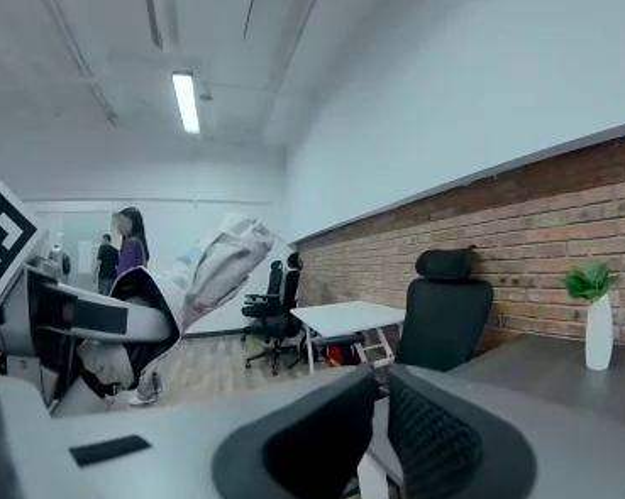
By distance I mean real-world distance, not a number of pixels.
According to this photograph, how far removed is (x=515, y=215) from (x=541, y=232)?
0.135 m

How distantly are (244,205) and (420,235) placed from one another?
3346 mm

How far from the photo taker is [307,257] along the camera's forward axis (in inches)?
143.30

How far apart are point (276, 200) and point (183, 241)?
159.8cm

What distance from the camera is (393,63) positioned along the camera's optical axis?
1367mm

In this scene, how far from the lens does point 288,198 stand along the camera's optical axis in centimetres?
403.4

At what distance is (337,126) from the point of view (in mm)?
2207

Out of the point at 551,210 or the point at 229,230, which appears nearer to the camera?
the point at 229,230

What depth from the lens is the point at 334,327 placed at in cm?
133.8

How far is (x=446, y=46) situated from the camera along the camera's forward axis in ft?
3.082

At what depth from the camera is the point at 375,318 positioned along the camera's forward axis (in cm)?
142.1

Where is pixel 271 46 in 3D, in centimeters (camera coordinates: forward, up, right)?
(225.3, 205.2, -51.9)

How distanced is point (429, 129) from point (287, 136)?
10.782 ft

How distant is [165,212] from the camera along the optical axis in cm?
390.0

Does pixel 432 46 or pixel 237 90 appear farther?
pixel 237 90

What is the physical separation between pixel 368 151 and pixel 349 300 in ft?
4.450

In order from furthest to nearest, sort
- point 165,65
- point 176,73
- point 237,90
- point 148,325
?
point 237,90 → point 165,65 → point 176,73 → point 148,325

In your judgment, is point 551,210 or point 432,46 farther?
point 432,46

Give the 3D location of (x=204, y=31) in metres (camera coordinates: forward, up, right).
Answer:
(1.684, 1.710, -0.974)

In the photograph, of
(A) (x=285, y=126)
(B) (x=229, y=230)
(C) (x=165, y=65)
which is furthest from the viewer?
(A) (x=285, y=126)

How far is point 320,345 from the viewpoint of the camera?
1.189 meters

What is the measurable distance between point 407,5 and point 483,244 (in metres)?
1.613

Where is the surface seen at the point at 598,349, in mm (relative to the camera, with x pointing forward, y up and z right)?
(374, -278, 708)
